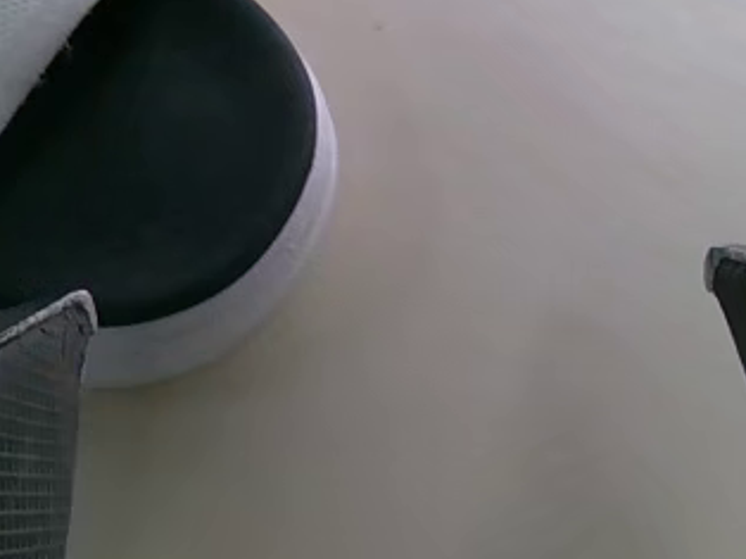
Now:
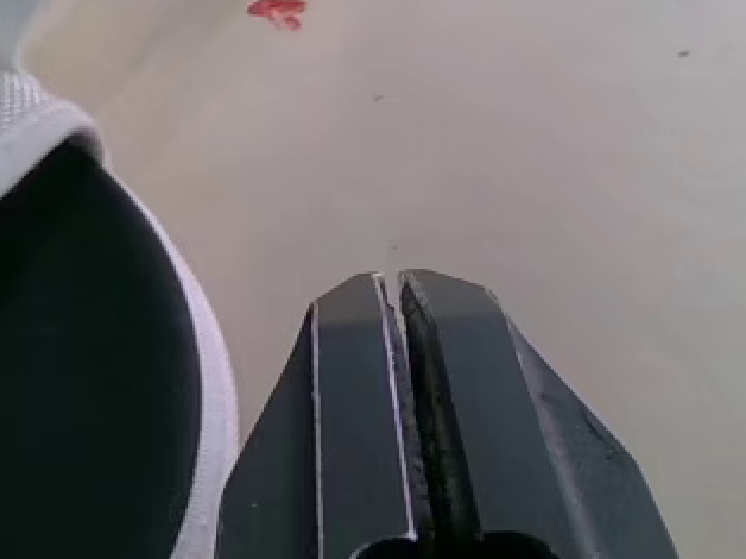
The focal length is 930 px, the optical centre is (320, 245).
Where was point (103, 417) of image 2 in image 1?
[237, 98]
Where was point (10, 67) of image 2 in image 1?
out of view
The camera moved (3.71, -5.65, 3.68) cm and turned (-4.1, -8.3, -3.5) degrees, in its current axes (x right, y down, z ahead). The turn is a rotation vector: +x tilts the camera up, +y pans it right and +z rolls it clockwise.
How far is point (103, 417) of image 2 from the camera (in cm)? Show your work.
Same point in image 1: (237, 98)
Lens distortion: small
Corrected for the turn = (237, 98) rotated by (4.1, 8.3, 3.5) degrees = (383, 28)
Shift in y = 28 - 417 = -389 px
Pixels from centre = 28 - 245 = -217 px
Depth = (focal length · move down - pixels from centre · move ahead) / shift = (930 · (-5.65) - (-217) · 3.68) / (-389) = (-5254.5 - (-798.56)) / (-389) = -4455.94 / (-389) = 11.5 cm
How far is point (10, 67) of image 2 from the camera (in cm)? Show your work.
Same point in image 1: out of view, so can't triangulate
Depth by eye ≈ 12.9 cm
